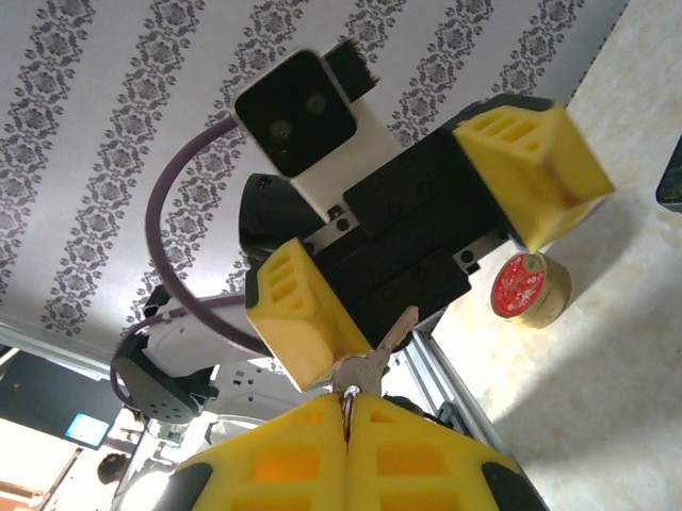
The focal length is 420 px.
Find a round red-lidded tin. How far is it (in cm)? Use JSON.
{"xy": [531, 287], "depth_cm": 51.0}
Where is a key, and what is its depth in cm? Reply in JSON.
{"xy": [360, 372], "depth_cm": 9.8}
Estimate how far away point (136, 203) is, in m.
0.71
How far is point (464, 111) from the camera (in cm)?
17.2
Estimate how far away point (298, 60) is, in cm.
16.8
